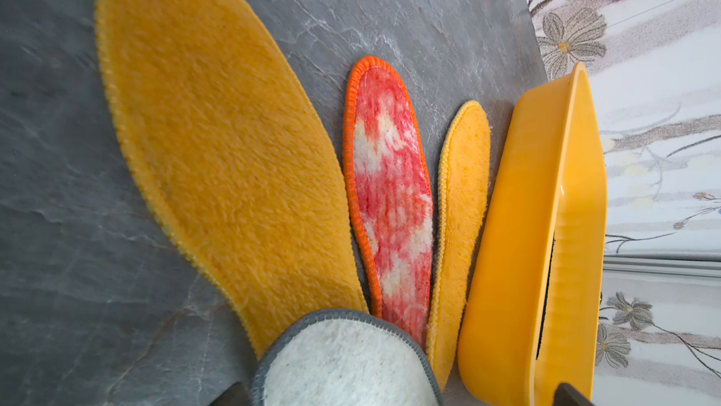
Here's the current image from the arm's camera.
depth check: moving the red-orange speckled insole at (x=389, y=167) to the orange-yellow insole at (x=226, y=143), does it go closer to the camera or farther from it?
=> closer
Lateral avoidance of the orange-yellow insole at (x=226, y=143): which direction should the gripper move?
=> right
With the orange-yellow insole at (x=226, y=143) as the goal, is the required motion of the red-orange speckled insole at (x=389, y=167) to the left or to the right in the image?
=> left
